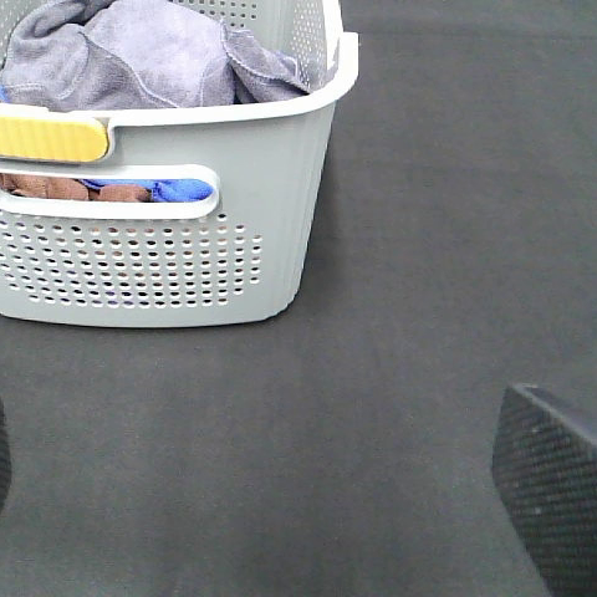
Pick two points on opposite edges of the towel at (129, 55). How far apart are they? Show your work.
Actual span ~ 23.5 cm
Edge pixels: (6, 55), (287, 55)
Span in the image = 287 - 6 = 281 px
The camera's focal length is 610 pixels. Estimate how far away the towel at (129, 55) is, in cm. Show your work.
Depth = focal length * actual span / span in the image = 610 * 23.5 / 281 = 51.0 cm
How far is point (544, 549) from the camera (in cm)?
10.6
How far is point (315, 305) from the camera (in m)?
0.45
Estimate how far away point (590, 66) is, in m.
0.67
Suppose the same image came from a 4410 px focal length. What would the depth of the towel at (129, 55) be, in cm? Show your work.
Depth = focal length * actual span / span in the image = 4410 * 23.5 / 281 = 368.8 cm
